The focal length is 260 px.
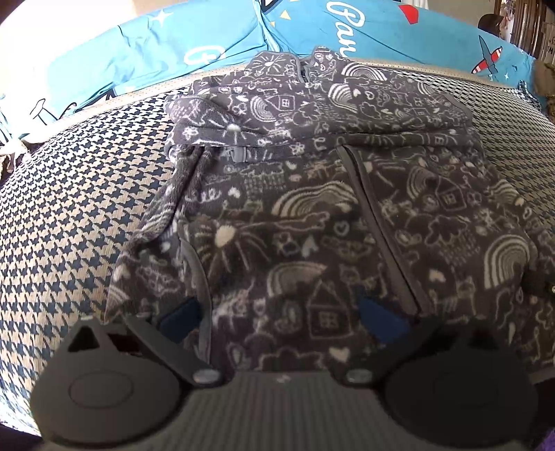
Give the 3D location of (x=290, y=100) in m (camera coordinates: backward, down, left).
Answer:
(-0.277, -0.165, -0.009)

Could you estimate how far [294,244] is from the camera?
161mm

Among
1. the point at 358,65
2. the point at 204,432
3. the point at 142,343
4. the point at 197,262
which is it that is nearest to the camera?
the point at 204,432

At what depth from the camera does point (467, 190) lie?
0.19 m

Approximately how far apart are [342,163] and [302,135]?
0.175 ft

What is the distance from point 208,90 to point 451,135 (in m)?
0.30

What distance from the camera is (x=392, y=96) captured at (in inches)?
11.07

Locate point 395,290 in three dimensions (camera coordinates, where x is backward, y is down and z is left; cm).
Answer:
(-14.2, 3.1, -6.7)

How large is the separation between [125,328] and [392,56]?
0.62 metres

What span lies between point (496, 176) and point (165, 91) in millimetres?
512

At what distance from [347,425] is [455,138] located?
0.30 metres

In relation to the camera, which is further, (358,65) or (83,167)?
(358,65)

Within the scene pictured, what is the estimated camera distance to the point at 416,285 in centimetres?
14.0

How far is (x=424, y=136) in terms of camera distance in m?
0.23

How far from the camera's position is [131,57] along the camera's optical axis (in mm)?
333

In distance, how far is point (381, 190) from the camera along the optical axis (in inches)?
7.70

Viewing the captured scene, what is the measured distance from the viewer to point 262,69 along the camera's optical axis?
0.32 m

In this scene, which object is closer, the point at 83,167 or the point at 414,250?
the point at 414,250

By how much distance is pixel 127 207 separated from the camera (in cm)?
21.6

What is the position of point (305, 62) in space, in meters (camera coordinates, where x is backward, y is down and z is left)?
(-0.373, -0.307, -0.039)

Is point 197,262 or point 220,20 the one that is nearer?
point 197,262

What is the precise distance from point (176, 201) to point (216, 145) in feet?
0.24

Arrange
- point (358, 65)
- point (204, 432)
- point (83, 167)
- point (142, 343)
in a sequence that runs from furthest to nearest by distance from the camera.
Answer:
point (358, 65)
point (83, 167)
point (142, 343)
point (204, 432)
